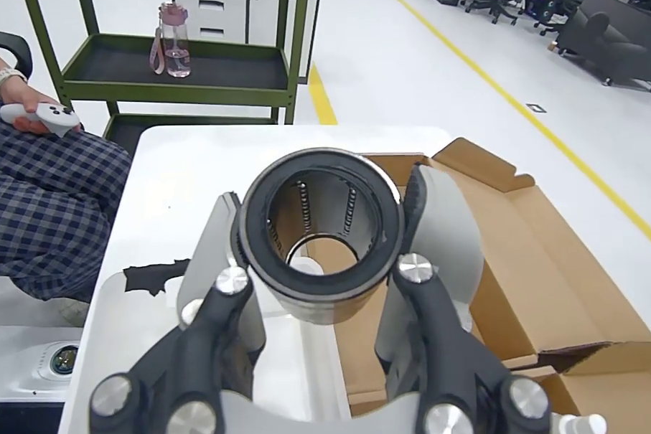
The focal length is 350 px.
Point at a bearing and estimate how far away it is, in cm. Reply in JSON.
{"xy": [326, 299], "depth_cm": 9.6}
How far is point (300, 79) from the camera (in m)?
2.025
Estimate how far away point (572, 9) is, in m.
3.596
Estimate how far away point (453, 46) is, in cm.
297.7
